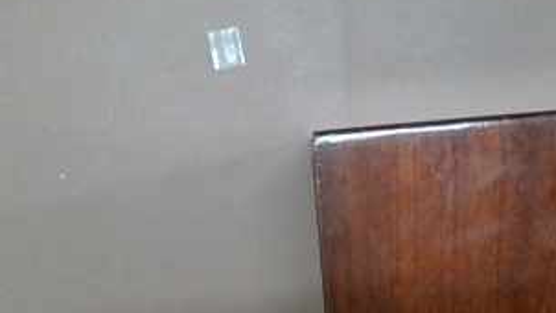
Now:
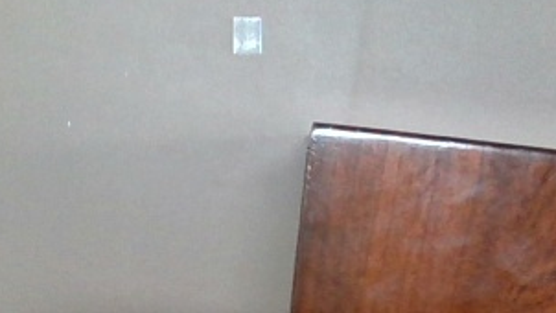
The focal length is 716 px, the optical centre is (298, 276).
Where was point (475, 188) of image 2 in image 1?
[500, 168]
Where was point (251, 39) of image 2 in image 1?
[231, 52]
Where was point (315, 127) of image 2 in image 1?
[316, 136]
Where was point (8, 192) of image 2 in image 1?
[15, 258]
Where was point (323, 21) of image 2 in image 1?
[301, 17]
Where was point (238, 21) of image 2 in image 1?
[213, 35]
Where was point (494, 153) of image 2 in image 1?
[513, 126]
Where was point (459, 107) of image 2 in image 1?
[461, 78]
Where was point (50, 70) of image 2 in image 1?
[33, 126]
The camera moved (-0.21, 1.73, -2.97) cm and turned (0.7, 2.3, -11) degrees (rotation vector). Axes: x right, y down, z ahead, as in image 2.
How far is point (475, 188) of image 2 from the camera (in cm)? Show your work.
Same point in image 1: (500, 168)
Lens distortion: small
With the camera's turn undone = (500, 168) rotated by (-0.7, -2.3, 11) degrees = (485, 215)
Parallax in y = 215 − 188 = 27 px
Pixels from centre = 215 − 276 = -61 px
Depth = (focal length × move down − pixels from centre × move ahead) ÷ parallax = (716 × 1.73 − (-61) × (-2.97)) ÷ 27 = (1238.68 − 181.17) ÷ 27 = 1057.51 ÷ 27 = 39.2 cm
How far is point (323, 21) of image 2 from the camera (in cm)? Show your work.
Same point in image 1: (301, 17)
Lens distortion: small
With the camera's turn undone = (301, 17) rotated by (-0.7, -2.3, 11) degrees = (321, 30)
Parallax in y = 30 − 21 = 9 px, too small to triangulate
Depth by eye ≈ 58.3 cm
